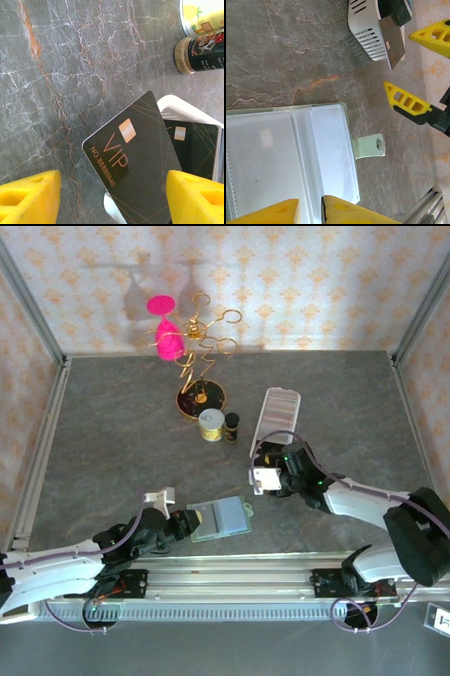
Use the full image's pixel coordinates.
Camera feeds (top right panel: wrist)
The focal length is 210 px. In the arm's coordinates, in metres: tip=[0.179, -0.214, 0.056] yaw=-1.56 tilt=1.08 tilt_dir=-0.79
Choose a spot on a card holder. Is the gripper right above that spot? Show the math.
Card holder: at (278, 161)
Spot straight below the gripper: (257, 201)
Offset right in the picture ≈ 0.015 m
Offset up in the picture ≈ 0.023 m
Picture right, in the arm's axes = (cos(yaw), sin(yaw)) = (cos(-1.56), sin(-1.56)) = (0.011, -1.000)
Picture up, in the arm's axes = (-sin(yaw), cos(yaw)) = (1.000, 0.011)
Move = offset right × picture right + offset up × picture up = 0.015 × (0.011, -1.000) + 0.023 × (1.000, 0.011) = (0.023, -0.015) m
Target = tip + move = (0.179, -0.214) + (0.023, -0.015) = (0.202, -0.229) m
Distance to move = √(0.023² + (-0.015)²) = 0.027 m
Lined up (within 0.02 m)? 0.027 ≥ 0.02, so no
